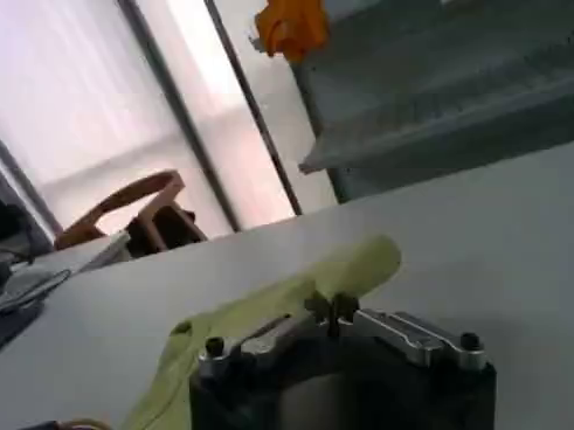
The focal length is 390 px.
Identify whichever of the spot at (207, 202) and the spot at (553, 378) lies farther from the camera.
spot at (207, 202)
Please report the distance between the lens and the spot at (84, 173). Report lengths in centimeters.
227
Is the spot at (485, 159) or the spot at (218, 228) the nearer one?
spot at (485, 159)
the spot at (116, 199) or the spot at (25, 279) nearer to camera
spot at (25, 279)
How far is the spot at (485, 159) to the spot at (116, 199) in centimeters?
175
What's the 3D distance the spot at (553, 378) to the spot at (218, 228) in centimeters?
202
